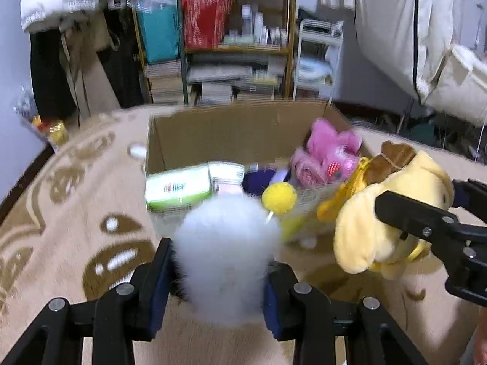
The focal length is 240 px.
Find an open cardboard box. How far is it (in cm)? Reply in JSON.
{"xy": [228, 129], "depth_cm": 33.8}
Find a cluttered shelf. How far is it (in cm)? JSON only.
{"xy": [216, 23], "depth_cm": 83.4}
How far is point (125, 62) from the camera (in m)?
1.032
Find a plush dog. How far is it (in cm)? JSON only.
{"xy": [356, 230], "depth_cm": 9.6}
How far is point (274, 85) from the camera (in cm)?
103.1
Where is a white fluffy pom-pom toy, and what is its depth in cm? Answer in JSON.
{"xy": [226, 259], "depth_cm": 8.7}
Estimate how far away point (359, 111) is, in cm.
124.9
